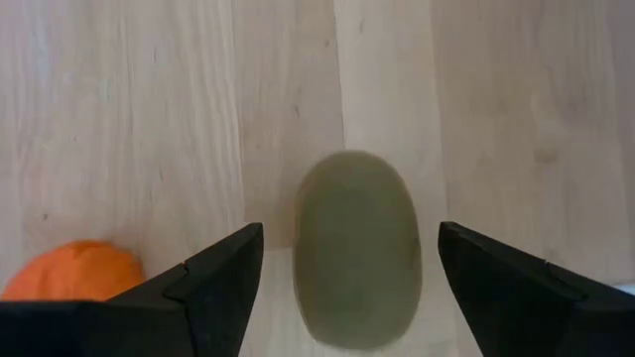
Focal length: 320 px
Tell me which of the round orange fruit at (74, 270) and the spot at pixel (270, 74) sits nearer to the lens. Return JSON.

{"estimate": "round orange fruit at (74, 270)"}

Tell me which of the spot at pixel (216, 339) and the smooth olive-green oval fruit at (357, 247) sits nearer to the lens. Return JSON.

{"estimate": "spot at pixel (216, 339)"}

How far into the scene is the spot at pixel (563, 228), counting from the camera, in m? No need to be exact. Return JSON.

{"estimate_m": 0.16}

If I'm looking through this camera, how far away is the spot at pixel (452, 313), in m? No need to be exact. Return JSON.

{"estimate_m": 0.15}

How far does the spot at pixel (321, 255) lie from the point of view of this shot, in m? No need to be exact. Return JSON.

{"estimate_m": 0.14}

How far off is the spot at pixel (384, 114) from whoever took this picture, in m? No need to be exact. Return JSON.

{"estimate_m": 0.15}

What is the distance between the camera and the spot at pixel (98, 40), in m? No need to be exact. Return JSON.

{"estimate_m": 0.14}

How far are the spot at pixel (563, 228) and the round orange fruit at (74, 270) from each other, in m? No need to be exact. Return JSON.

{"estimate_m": 0.21}

